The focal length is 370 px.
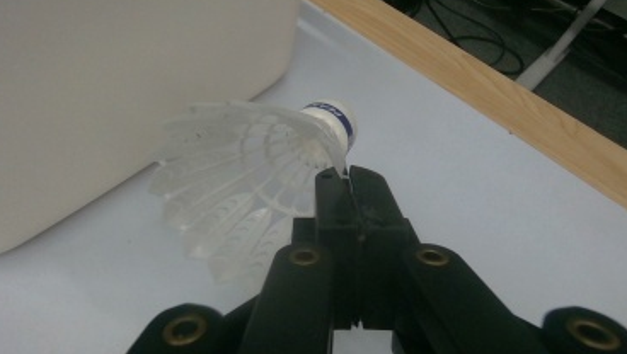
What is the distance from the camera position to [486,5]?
1.663m

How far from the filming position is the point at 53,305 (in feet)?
0.589

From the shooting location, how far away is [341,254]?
0.264 ft

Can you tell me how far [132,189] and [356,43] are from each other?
8.87 inches

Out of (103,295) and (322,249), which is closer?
(322,249)

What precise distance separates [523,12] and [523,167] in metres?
1.751

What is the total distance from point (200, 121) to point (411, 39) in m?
0.302

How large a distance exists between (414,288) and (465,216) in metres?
0.201

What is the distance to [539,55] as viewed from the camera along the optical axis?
150.2cm

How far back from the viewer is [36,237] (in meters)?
0.196

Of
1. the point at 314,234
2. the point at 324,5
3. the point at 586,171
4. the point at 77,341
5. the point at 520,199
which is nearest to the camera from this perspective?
the point at 314,234

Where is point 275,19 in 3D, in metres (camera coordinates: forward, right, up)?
(0.220, -0.023, 0.094)

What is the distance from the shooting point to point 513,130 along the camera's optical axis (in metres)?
0.331

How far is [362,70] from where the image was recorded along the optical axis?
313mm

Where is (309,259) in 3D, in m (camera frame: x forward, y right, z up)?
(0.073, -0.001, -0.016)

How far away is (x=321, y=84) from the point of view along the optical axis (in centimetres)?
29.6

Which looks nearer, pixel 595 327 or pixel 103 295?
pixel 595 327

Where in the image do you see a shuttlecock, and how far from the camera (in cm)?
(242,171), 15.4 cm
